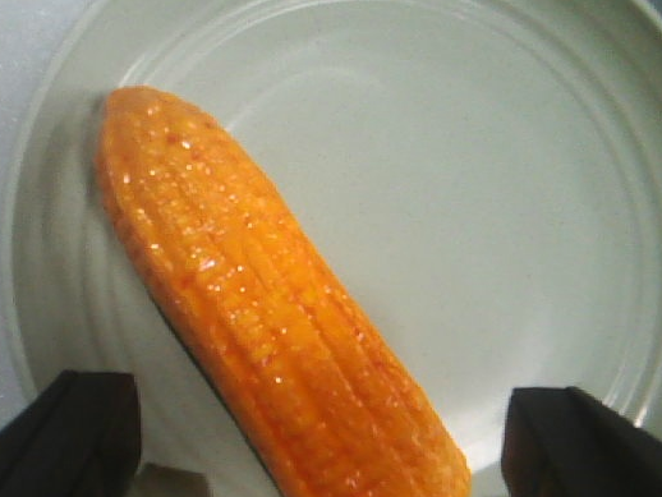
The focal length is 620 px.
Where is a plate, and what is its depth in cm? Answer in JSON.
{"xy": [505, 168], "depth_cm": 19.2}
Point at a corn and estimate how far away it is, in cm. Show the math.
Location: (367, 465)
Edge pixels: (208, 373), (342, 286)
Span in pixels = √((342 - 208)² + (373 - 286)²) = 160 px
Physical span ≈ 3.6 cm
Distance = focal length × physical span / span in pixels = 620 × 3.6 / 160 = 13.9 cm
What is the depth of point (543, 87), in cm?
19.5
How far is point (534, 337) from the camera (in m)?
0.19
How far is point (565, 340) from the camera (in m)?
0.19
